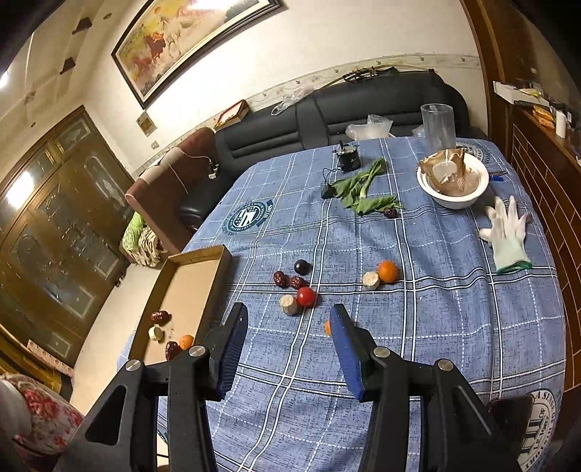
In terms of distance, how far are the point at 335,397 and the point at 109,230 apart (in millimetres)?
3755

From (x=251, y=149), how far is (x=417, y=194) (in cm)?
145.3

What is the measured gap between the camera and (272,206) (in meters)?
0.591

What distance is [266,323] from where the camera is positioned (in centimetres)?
35.9

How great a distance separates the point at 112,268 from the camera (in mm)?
2685

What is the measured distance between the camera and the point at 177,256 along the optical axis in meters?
0.550

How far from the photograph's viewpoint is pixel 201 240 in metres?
0.623

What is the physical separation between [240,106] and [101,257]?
2.931 meters

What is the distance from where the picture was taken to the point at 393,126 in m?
1.034

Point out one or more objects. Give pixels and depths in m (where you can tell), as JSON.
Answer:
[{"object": "dark plum", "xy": [301, 268], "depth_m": 0.390}, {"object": "orange", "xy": [186, 341]}, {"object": "white glove", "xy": [507, 232]}, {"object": "pale chunk", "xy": [289, 304], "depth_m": 0.332}, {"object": "black sofa", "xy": [327, 120], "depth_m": 1.204}, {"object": "cardboard tray", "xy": [189, 287], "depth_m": 0.495}]

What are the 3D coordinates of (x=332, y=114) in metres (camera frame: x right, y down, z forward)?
(0.279, -0.837, 1.165)

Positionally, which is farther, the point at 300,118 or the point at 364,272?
the point at 300,118

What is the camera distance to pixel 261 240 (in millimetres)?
502

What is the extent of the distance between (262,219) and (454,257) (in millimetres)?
447

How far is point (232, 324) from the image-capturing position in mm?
101

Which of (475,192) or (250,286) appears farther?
(250,286)

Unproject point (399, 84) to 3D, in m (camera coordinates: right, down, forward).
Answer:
(0.644, -0.948, 0.888)

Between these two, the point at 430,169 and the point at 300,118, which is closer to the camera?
the point at 430,169
